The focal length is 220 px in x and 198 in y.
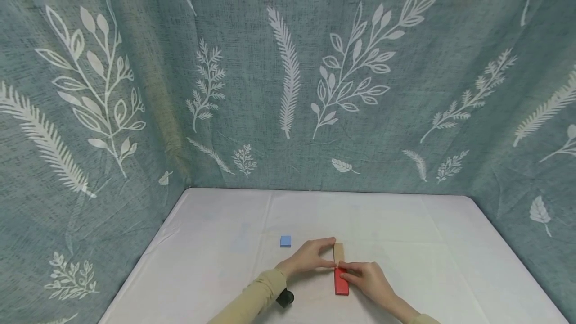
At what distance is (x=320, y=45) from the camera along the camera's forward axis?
1.459 ft

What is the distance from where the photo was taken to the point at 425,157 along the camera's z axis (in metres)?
0.64

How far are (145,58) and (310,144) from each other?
0.44 m

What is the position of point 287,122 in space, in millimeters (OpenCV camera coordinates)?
(-27, -109, 567)

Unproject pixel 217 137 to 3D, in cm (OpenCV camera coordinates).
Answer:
(-22.5, -7.4, 62.0)

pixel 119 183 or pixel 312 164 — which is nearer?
pixel 119 183

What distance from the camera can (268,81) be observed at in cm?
50.6

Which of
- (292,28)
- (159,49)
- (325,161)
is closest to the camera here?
(292,28)

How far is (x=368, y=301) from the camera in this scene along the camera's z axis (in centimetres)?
48.9

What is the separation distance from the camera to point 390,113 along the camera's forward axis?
55.4 centimetres

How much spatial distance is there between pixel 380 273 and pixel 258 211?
39.0 centimetres

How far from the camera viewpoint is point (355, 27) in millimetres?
431

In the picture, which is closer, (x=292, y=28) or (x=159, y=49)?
(x=292, y=28)

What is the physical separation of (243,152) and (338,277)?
0.44 meters

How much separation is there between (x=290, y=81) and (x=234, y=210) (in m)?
0.47

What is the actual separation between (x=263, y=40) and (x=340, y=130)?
0.29 metres

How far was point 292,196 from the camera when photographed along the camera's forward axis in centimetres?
77.1

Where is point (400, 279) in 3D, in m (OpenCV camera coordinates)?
(0.252, 0.322, 0.548)

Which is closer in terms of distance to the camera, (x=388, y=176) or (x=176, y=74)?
(x=176, y=74)

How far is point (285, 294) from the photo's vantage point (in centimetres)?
45.4

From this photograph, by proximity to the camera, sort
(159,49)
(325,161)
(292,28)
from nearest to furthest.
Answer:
(292,28) < (159,49) < (325,161)

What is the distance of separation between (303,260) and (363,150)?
1.179 feet

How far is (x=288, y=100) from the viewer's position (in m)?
0.53
